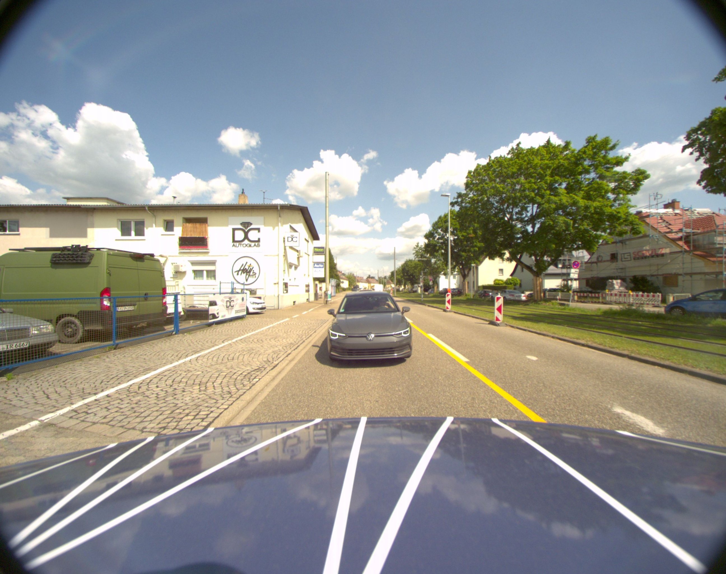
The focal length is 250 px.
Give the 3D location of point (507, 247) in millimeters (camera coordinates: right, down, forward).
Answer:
(13103, -3877, 23408)

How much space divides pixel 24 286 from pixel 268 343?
250 inches

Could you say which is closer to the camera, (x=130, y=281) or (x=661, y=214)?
(x=130, y=281)

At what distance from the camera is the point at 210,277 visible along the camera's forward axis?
1848 cm

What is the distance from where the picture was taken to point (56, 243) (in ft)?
58.8

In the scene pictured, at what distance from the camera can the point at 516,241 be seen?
26066 mm

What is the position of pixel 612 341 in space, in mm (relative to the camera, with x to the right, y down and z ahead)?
(7544, 1561, 7751)

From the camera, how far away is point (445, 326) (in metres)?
10.7

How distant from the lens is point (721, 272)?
21999 mm

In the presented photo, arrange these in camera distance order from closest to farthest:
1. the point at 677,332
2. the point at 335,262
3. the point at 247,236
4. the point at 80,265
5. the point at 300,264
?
1. the point at 80,265
2. the point at 677,332
3. the point at 247,236
4. the point at 300,264
5. the point at 335,262

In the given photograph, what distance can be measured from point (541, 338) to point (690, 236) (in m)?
28.1

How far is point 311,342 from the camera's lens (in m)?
7.95

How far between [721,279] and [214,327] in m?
38.8

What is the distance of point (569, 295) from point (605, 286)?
380 cm

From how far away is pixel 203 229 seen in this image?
17.6 m

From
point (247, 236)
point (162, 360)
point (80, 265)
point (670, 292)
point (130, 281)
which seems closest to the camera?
point (162, 360)

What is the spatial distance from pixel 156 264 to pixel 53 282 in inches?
88.4

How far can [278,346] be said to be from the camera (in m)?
7.25

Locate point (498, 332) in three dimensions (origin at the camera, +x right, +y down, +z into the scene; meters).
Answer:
(4.98, 1.58, 9.46)

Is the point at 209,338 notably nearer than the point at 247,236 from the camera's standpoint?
Yes

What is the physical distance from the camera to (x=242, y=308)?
39.9 feet

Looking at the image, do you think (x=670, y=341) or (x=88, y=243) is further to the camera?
(x=88, y=243)

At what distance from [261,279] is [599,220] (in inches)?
969
